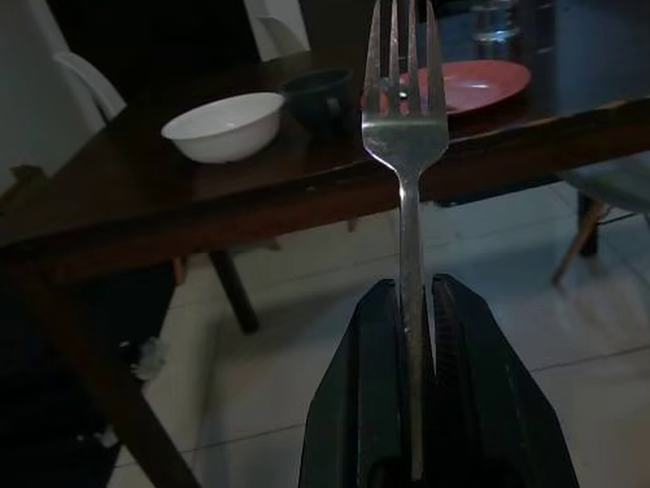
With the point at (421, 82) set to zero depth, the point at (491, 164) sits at 40.4 cm.
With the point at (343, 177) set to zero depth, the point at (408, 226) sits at -43.1 cm.
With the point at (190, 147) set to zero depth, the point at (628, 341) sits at 46.8 cm.
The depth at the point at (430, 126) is 12.8 cm.
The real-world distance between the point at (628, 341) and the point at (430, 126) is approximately 116.0 cm.
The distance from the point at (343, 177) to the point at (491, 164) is 15.7 cm.
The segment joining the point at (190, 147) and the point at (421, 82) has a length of 51.3 cm.
